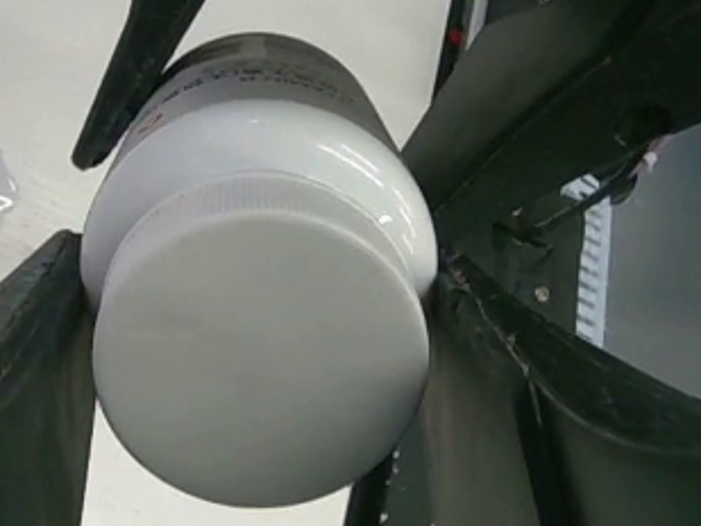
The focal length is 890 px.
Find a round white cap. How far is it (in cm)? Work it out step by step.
Position in the image: (262, 354)
Edges: (204, 184), (310, 500)
Apparent size = sqrt((310 - 204)^2 + (500 - 184)^2) = 333 px
Actual size ≈ 4.2 cm
Distance from the camera = focal length * actual size / apparent size = 890 * 4.2 / 333 = 11.2 cm
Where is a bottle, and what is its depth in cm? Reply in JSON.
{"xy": [262, 236], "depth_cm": 9.9}
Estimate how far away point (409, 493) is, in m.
0.440
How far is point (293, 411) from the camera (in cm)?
10.5
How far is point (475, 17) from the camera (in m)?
0.600
